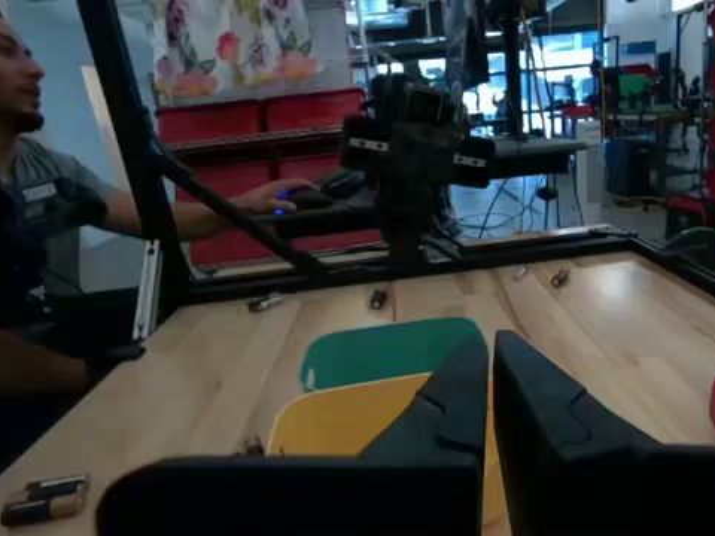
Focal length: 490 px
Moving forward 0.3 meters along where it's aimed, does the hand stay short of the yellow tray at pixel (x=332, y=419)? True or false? False
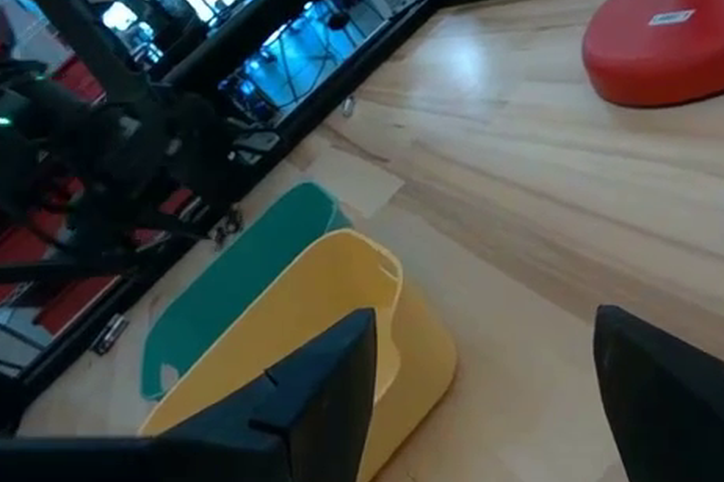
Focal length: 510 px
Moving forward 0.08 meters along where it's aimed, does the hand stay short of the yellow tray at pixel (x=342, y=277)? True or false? True
